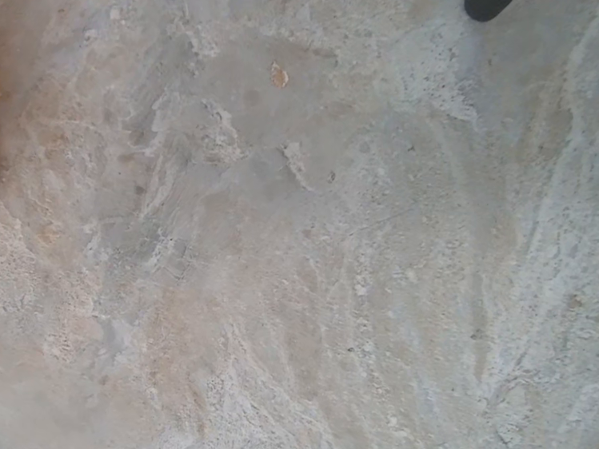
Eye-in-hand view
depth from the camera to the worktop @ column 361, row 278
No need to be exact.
Approximately 11 in.
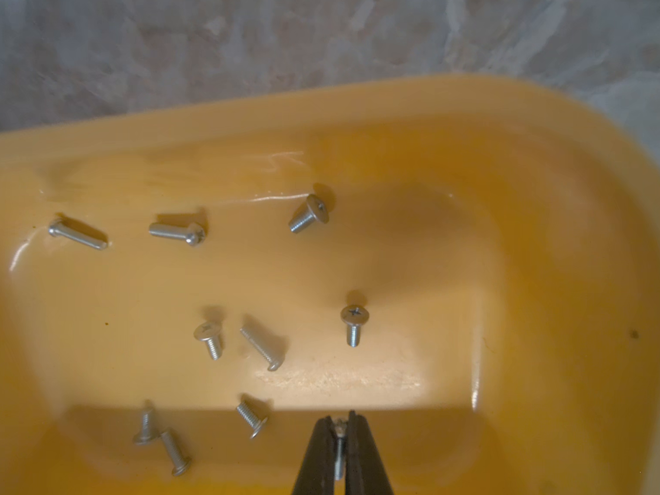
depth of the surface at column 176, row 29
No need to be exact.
Approximately 5 in.
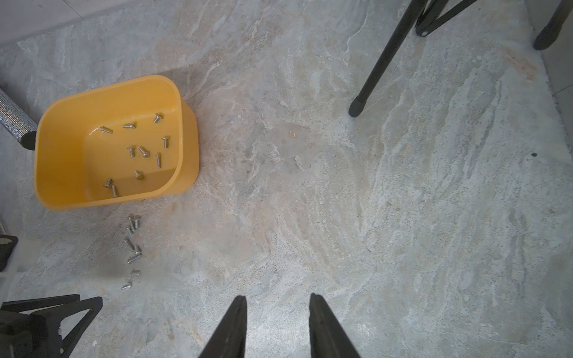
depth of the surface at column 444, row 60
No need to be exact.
Approximately 11 in.
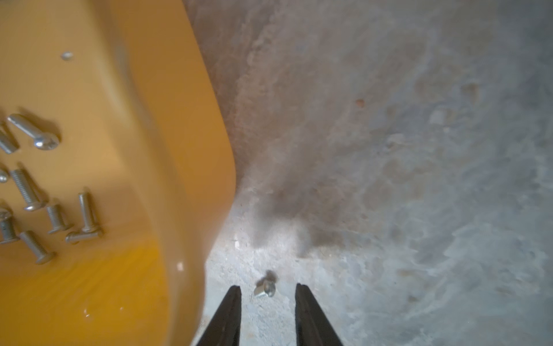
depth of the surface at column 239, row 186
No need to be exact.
Approximately 4 in.
